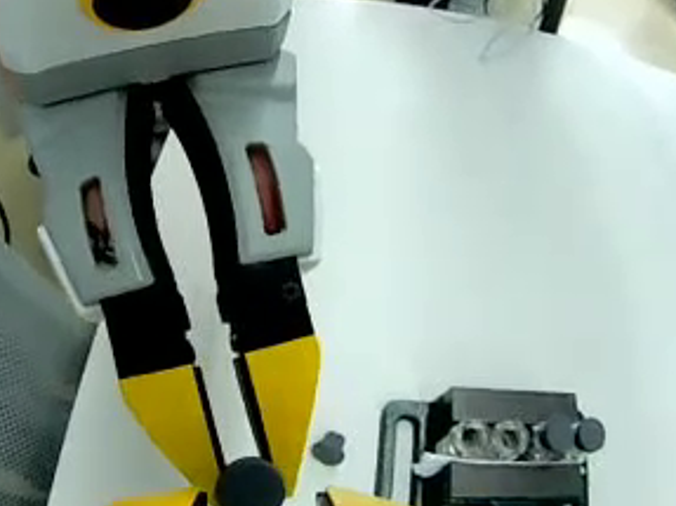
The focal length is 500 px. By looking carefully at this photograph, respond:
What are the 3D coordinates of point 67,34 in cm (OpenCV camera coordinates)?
(-5.9, -5.0, 9.3)

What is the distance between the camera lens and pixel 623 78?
0.557 m

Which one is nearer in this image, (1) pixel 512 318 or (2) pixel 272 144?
(2) pixel 272 144

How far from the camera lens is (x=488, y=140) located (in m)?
0.442

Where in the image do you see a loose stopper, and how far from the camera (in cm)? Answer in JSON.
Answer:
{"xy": [328, 448], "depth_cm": 26.1}

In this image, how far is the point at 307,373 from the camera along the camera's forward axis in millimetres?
131

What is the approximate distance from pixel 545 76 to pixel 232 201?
513mm

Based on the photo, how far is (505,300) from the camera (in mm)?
343

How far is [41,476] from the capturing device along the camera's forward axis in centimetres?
26.9

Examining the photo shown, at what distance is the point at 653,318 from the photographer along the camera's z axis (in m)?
0.348

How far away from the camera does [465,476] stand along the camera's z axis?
0.751 ft

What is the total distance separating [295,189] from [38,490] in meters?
0.289

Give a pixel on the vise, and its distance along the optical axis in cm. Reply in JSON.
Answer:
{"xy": [498, 460], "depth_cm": 23.3}

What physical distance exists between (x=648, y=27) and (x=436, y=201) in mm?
3019

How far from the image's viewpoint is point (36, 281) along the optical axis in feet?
0.873

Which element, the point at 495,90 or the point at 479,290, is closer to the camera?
the point at 479,290

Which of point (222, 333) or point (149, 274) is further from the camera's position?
point (222, 333)

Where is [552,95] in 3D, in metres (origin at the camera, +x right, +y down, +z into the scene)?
(0.244, -0.171, 0.502)

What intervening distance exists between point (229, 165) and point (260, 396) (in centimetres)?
6.3
